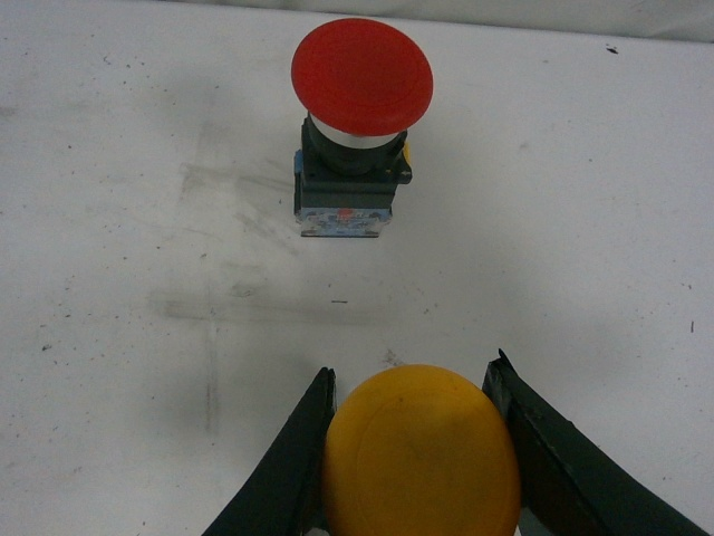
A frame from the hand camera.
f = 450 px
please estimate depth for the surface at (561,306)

18.4 cm

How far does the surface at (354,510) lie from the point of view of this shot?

7.3 cm

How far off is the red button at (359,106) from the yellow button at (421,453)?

8.4 cm

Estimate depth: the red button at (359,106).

11.4 cm

